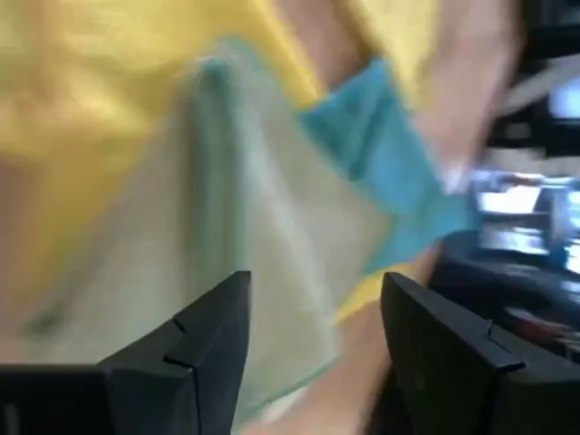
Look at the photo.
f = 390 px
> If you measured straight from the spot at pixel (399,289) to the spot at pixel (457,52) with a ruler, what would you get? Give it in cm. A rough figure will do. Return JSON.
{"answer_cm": 40}
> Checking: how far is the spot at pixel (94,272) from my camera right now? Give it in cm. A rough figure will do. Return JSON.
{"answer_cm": 16}
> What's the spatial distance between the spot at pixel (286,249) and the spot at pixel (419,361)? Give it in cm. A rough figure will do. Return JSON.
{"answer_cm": 16}
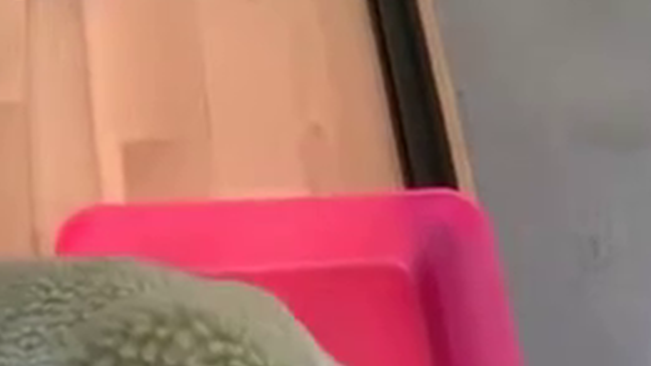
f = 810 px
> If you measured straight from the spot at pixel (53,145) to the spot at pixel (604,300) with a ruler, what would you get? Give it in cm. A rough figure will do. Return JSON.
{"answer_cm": 121}
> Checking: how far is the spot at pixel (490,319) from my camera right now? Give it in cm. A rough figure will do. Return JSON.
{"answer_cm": 37}
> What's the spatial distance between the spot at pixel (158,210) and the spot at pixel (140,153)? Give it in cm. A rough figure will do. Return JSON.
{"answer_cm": 8}
